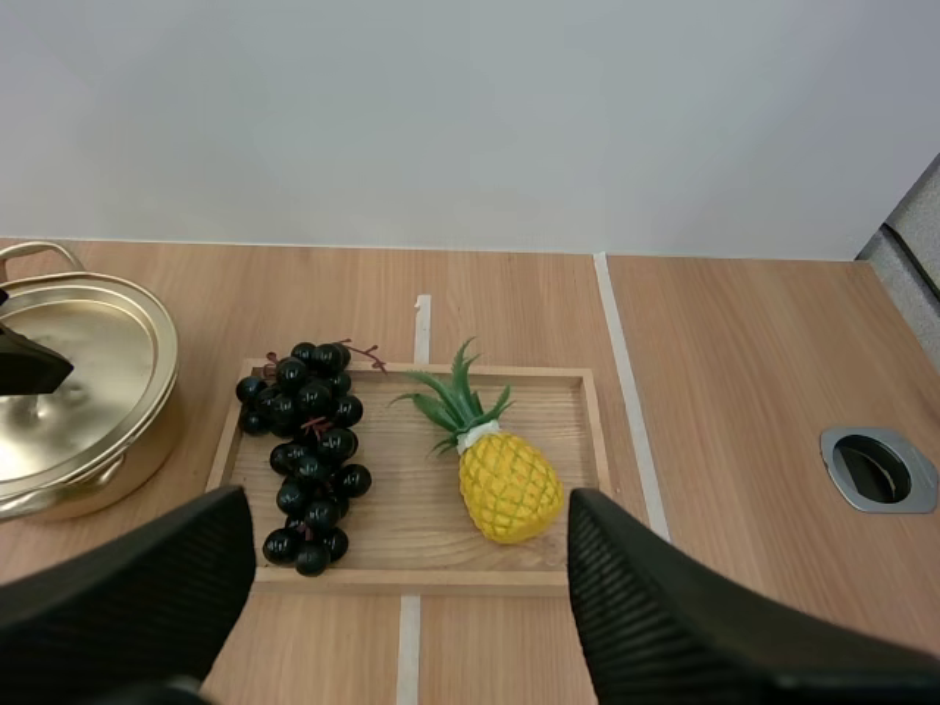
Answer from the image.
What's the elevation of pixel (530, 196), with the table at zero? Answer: 6.4 cm.
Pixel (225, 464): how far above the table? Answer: 2.4 cm.
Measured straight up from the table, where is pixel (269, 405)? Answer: 4.7 cm.
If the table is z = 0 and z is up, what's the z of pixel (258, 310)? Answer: 0.0 cm.
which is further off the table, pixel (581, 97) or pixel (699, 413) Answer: Pixel (581, 97).
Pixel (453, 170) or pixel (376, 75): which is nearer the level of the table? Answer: Pixel (453, 170).
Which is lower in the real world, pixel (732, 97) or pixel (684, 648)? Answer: Pixel (732, 97).
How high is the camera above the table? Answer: 37.3 cm.
